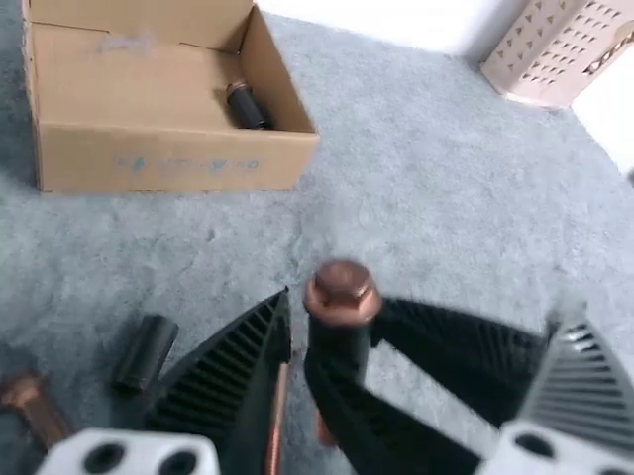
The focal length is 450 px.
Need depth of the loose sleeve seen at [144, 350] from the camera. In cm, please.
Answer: 19.9 cm
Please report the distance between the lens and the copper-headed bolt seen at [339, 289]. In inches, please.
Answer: 4.3 in
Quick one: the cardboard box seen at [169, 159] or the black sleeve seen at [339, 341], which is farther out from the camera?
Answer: the cardboard box
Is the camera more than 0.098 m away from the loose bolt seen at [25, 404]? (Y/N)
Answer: Y
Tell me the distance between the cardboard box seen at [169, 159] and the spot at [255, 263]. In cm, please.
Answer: 7.5 cm
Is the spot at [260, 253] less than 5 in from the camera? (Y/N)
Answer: N
